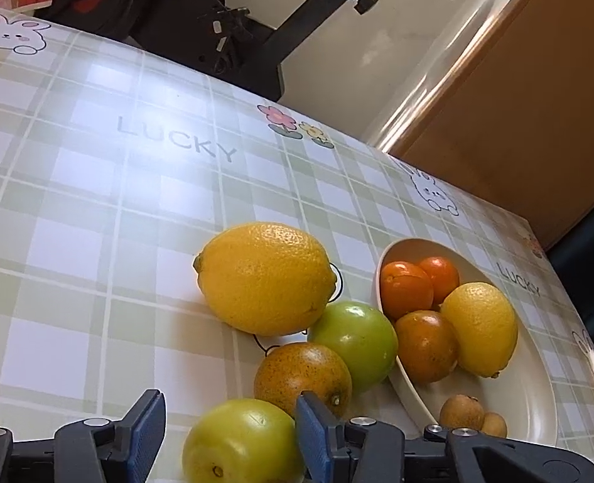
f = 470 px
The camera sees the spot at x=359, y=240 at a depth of 348 millimeters.
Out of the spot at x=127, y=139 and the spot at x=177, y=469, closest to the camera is the spot at x=177, y=469.
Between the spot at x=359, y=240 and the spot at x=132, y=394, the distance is 217 millimeters.
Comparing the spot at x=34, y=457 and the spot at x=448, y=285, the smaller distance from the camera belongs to the spot at x=34, y=457.
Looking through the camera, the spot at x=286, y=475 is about 135 millimeters away.
